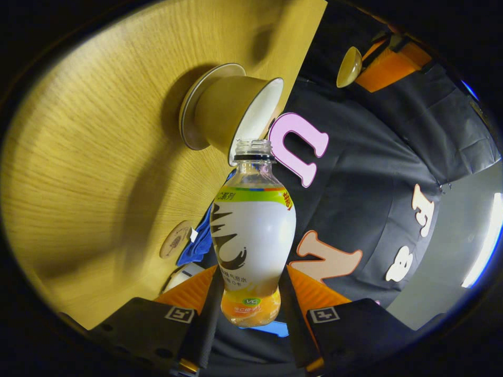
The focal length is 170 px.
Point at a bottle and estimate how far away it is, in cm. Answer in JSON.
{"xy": [254, 210], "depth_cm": 9.7}
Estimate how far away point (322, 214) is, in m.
0.685
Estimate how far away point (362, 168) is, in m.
0.641
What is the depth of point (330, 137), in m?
0.650
